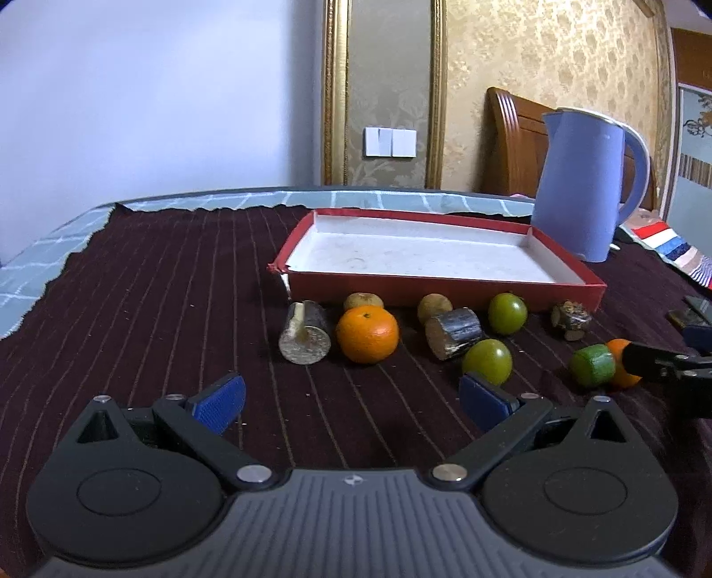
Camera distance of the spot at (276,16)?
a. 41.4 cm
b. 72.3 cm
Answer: b.
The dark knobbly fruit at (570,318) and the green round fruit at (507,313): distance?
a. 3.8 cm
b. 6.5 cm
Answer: b.
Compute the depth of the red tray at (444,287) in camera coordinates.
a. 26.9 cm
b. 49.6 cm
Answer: a.
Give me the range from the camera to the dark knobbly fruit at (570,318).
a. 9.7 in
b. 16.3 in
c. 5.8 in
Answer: a.
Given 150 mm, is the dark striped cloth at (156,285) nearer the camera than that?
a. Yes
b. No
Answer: b.
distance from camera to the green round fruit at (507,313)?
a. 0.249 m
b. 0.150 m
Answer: a.
